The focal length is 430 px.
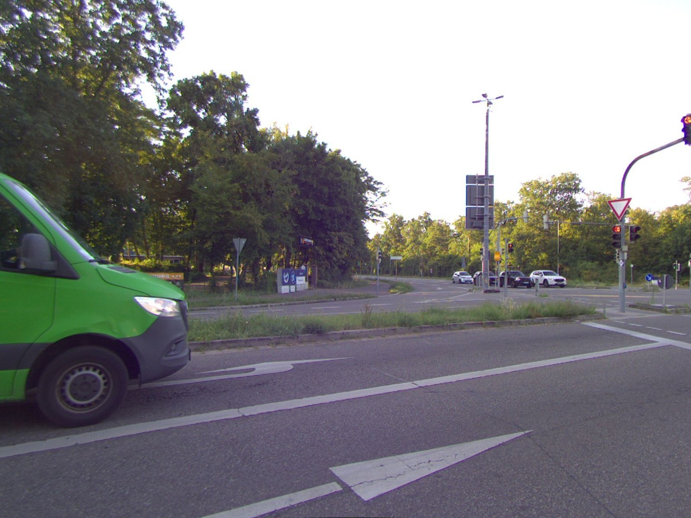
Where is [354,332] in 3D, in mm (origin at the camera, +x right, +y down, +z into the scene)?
(184, 1447, 8746)

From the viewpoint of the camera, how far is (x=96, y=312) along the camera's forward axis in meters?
3.94

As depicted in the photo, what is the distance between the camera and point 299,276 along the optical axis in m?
31.4

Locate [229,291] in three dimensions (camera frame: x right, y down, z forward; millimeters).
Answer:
(-6376, 1706, 23504)

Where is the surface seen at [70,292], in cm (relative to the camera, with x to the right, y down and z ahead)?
(-243, 28, 382)

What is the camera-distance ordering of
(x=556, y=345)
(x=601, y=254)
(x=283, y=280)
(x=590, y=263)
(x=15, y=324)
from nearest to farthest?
(x=15, y=324) → (x=556, y=345) → (x=283, y=280) → (x=590, y=263) → (x=601, y=254)

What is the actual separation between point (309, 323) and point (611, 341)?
19.8ft

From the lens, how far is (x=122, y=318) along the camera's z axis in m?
4.10

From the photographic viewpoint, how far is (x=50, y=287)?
3.73 meters

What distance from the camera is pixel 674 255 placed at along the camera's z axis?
5893 centimetres

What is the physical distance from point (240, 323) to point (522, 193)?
80169 mm

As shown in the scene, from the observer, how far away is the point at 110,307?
13.7ft

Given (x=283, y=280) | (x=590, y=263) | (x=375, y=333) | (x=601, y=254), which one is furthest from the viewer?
(x=601, y=254)

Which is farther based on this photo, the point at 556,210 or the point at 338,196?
the point at 556,210

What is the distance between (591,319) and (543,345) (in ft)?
16.7

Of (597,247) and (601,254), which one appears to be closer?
(597,247)

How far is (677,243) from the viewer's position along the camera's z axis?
193 feet

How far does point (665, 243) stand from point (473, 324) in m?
64.8

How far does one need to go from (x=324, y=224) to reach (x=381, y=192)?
111ft

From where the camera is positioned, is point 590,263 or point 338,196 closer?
point 338,196

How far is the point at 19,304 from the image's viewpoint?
3603 millimetres

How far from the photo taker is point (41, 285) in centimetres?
370

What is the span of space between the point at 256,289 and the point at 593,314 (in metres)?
17.8
